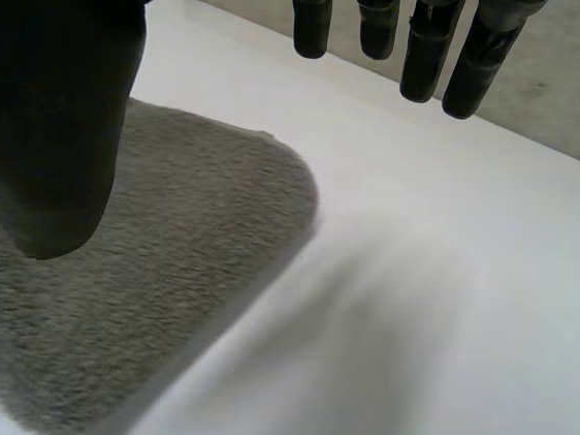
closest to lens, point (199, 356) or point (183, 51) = point (199, 356)
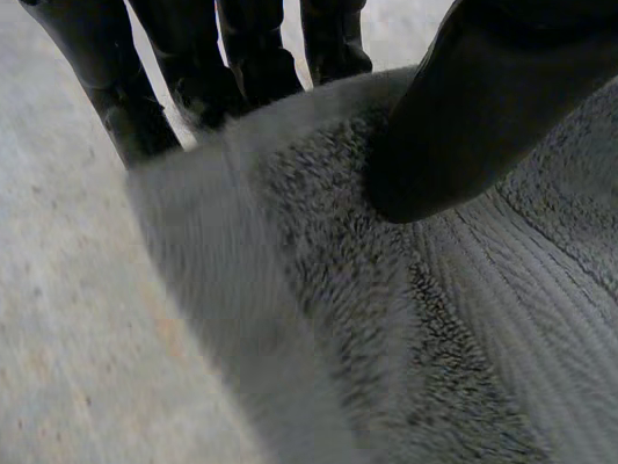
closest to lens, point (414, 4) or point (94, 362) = point (94, 362)
